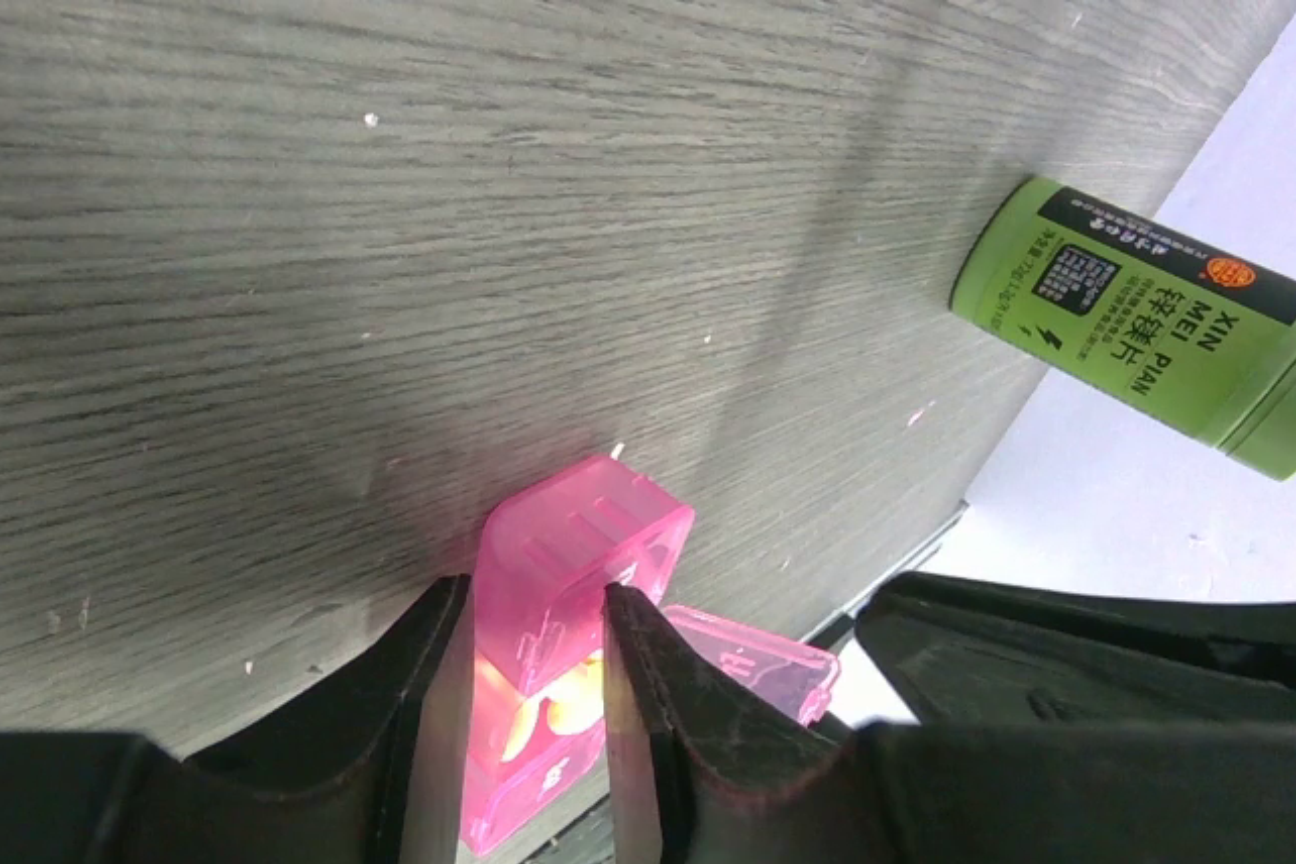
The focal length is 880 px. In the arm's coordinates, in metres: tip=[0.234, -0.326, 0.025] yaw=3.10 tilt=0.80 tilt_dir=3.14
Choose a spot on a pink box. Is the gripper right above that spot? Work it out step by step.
Pink box: pixel (782, 667)
Spot straight below the gripper: (528, 593)
Gap right in the image ≈ 0.036 m
Gap up in the image ≈ -0.030 m
Image right, in the arm's axes = (cos(yaw), sin(yaw)) = (cos(3.10), sin(3.10)) = (-0.999, 0.042)
Image up, in the arm's axes = (-sin(yaw), cos(yaw)) = (-0.042, -0.999)
Move = gap right × image right + gap up × image up = 0.036 × (-0.999, 0.042) + (-0.030) × (-0.042, -0.999) = (-0.035, 0.031) m
Target = tip + move = (0.234, -0.326) + (-0.035, 0.031) = (0.199, -0.295) m
Distance to move = √((-0.035)² + 0.031²) = 0.047 m
Lined up (within 0.02 m)? 0.047 ≥ 0.02, so no
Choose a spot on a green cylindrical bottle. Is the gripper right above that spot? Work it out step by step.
Green cylindrical bottle: pixel (1204, 338)
Spot straight below the gripper: (528, 593)
Gap right in the image ≈ 0.202 m
Gap up in the image ≈ -0.026 m (as if seen from straight overhead; perspective puts the point's pixel above the landing spot)
Image right, in the arm's axes = (cos(yaw), sin(yaw)) = (cos(3.10), sin(3.10)) = (-0.999, 0.042)
Image up, in the arm's axes = (-sin(yaw), cos(yaw)) = (-0.042, -0.999)
Move = gap right × image right + gap up × image up = 0.202 × (-0.999, 0.042) + (-0.026) × (-0.042, -0.999) = (-0.201, 0.034) m
Target = tip + move = (0.234, -0.326) + (-0.201, 0.034) = (0.033, -0.292) m
Distance to move = √((-0.201)² + 0.034²) = 0.204 m
Lined up (within 0.02 m)? 0.204 ≥ 0.02, so no
